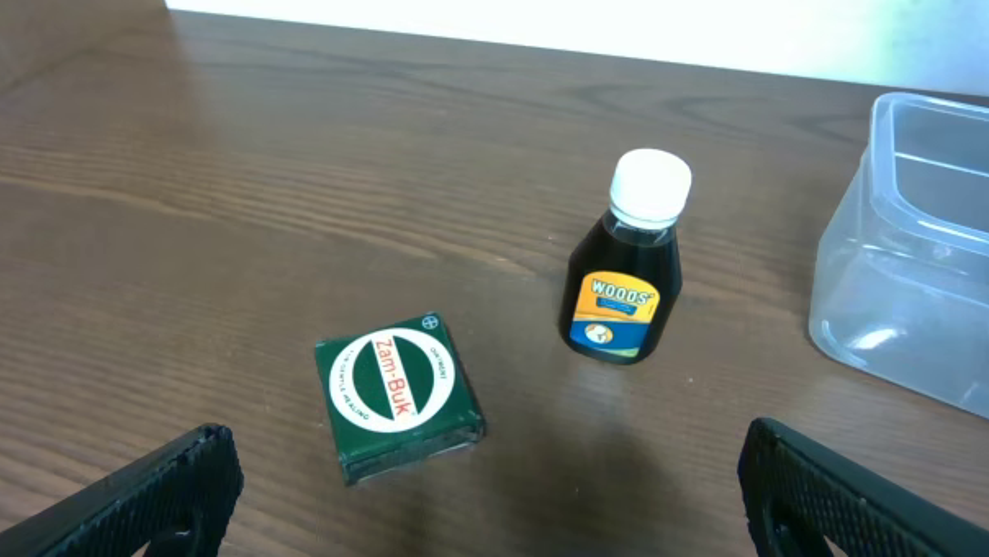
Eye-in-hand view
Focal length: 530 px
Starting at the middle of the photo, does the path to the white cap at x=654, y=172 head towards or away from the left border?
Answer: away from
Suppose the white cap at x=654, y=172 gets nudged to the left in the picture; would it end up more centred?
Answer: yes
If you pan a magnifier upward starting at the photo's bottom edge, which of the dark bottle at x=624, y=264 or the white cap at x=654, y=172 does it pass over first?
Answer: the dark bottle
